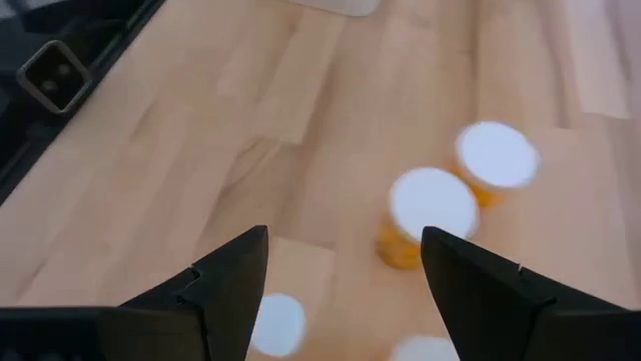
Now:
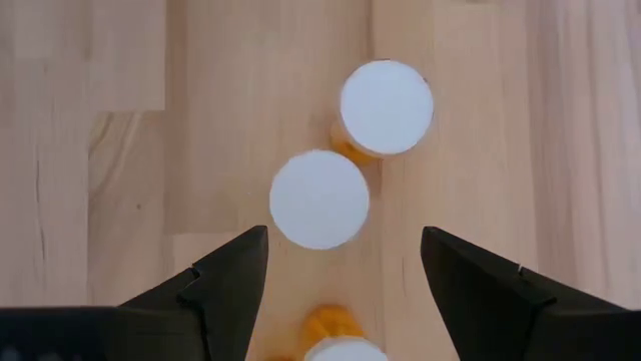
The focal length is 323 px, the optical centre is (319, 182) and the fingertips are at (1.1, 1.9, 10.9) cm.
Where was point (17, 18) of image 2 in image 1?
[226, 72]
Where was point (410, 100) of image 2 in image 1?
[516, 152]
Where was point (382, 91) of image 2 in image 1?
[493, 141]
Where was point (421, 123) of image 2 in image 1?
[525, 169]
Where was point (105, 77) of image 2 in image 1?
[266, 114]
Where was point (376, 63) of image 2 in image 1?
[489, 124]
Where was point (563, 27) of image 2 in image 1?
out of view
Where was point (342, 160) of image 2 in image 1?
[454, 179]
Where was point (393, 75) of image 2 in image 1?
[502, 134]
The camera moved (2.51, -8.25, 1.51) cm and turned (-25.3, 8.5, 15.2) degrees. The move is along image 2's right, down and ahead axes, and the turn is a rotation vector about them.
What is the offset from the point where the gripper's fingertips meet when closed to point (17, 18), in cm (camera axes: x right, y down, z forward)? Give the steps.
Match in image 1: (226, 72)
Lens distortion: small
Corrected for the turn = (226, 72) rotated by (25.3, -8.5, -15.2) degrees = (73, -94)
Shift in y = -94 - 18 = -112 px
Pixels from centre = -94 - 182 = -276 px
Depth = (focal length * move down - pixels from centre * move ahead) / shift = (323 * (-8.25) - (-276) * 1.51) / (-112) = (-2664.75 - (-416.76)) / (-112) = -2247.99 / (-112) = 20.1 cm
Right of the camera = (x - centre x) * depth / focal length = (17 - 319) * 20.1 / 323 = -18.8 cm
Down from the camera = (y - centre y) * depth / focal length = (18 - 182) * 20.1 / 323 = -10.2 cm
From the fingertips = (right, down, depth) - fingertips = (-18.8, -10.2, 20.1) - (1.1, 1.9, 10.9) = (-19.9, -12.1, 9.2) cm
Would the fingertips close on that exact spot? no
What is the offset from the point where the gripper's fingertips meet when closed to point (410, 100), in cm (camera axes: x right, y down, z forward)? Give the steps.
Match in image 1: (516, 152)
Lens distortion: small
Corrected for the turn = (516, 152) rotated by (25.3, -8.5, -15.2) degrees = (449, -52)
Shift in y = -52 - 100 = -152 px
Pixels from centre = -52 - 182 = -234 px
Depth = (focal length * move down - pixels from centre * move ahead) / shift = (323 * (-8.25) - (-234) * 1.51) / (-152) = (-2664.75 - (-353.34)) / (-152) = -2311.41 / (-152) = 15.2 cm
Right of the camera = (x - centre x) * depth / focal length = (410 - 319) * 15.2 / 323 = 4.3 cm
Down from the camera = (y - centre y) * depth / focal length = (100 - 182) * 15.2 / 323 = -3.9 cm
From the fingertips = (right, down, depth) - fingertips = (4.3, -3.9, 15.2) - (1.1, 1.9, 10.9) = (3.2, -5.8, 4.3) cm
Would the fingertips close on that exact spot? no
